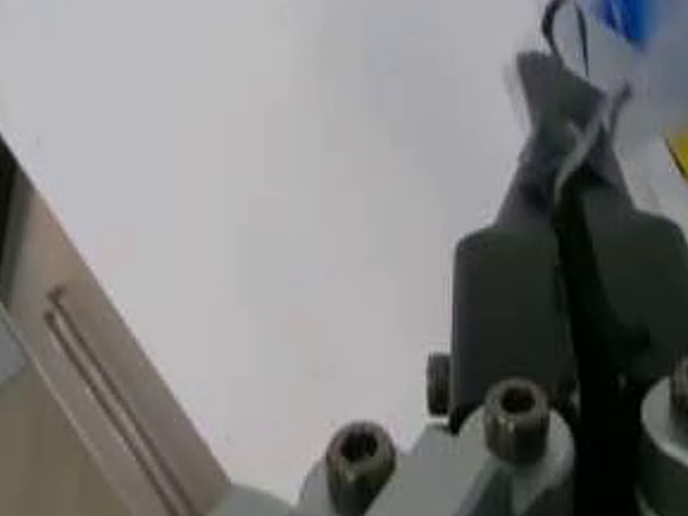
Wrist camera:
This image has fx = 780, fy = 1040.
Looking at point (196, 286) and point (232, 139), the camera sits closer to point (232, 139).
The image puts point (17, 34) at a depth of 101.8cm.
In the comparison between point (60, 255) and point (39, 15), the closer to the camera is point (39, 15).
